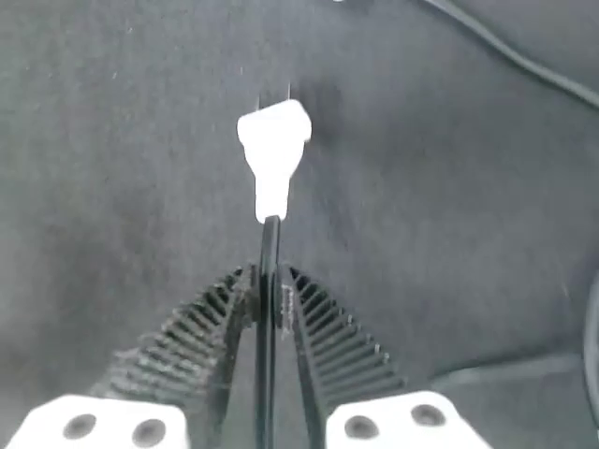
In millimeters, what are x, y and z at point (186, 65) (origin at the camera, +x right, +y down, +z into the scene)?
(-46, -61, 161)

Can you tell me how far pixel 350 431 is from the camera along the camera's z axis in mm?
77

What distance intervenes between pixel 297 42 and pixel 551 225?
0.122 m

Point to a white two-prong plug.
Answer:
(273, 139)

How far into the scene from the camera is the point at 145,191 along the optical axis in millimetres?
178

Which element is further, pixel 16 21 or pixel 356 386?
pixel 16 21

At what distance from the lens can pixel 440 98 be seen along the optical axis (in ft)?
0.518

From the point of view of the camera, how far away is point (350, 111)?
6.37 inches

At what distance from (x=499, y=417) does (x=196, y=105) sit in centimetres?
19.1

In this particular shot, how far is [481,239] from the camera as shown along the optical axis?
0.172m

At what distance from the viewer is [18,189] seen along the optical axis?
0.588ft

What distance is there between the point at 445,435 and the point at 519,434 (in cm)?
15.5

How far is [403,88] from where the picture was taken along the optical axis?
15.8cm

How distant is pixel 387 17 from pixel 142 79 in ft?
0.311

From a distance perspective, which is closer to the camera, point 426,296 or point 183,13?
point 183,13

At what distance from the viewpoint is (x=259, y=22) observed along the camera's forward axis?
6.10 inches

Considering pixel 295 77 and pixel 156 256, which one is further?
pixel 156 256

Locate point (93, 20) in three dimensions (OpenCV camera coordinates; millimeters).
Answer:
(-81, -77, 159)
